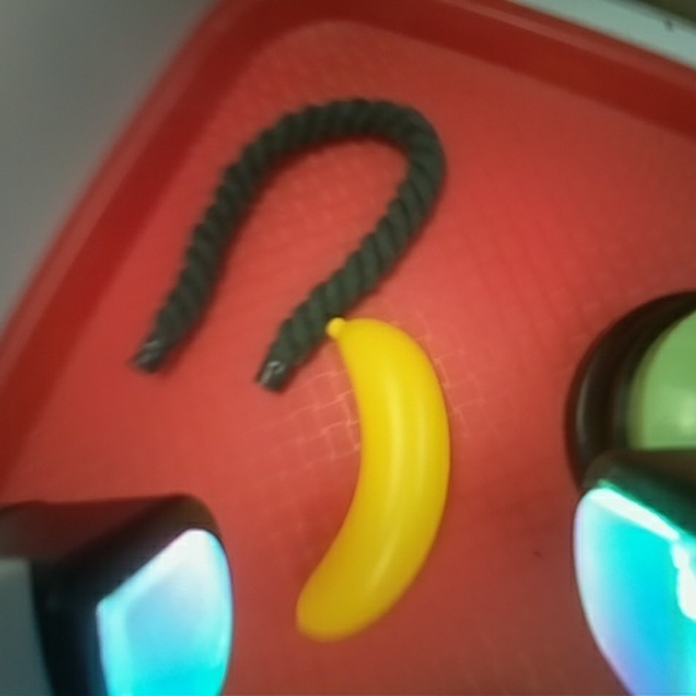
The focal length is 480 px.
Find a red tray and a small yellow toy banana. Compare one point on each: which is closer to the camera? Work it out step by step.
Red tray: at (619, 180), depth ≈ 16.8 cm
Small yellow toy banana: at (377, 554), depth ≈ 12.5 cm
Depths: 12.5 < 16.8
Answer: small yellow toy banana
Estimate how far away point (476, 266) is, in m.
0.163
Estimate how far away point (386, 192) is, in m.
0.170
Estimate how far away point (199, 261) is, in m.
0.159
